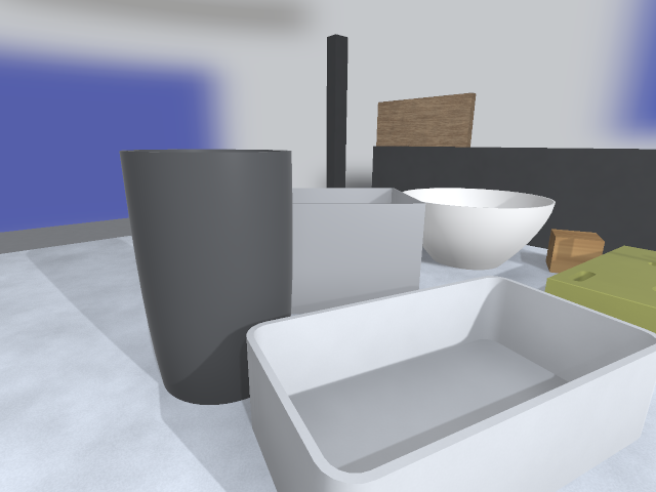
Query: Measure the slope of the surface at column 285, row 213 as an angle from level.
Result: 90 degrees.
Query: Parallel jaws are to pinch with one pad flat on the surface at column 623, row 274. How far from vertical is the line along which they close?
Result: 0 degrees.
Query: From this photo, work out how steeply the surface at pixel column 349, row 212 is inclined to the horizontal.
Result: 90 degrees.
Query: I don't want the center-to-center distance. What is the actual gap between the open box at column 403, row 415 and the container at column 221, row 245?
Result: 0.7 cm.
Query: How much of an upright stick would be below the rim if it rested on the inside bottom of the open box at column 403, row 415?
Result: 4.4 cm.
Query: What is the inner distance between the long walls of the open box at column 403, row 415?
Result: 8.8 cm.
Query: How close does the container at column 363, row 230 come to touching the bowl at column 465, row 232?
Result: 2.3 cm.
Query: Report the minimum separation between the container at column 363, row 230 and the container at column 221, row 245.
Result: 2.7 cm.
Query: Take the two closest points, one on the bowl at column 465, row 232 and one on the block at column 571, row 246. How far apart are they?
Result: 1.6 cm.
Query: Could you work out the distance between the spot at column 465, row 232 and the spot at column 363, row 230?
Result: 13.1 cm.
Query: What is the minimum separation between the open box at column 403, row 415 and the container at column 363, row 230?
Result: 5.4 cm.
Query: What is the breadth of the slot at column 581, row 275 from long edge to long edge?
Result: 1.0 cm.
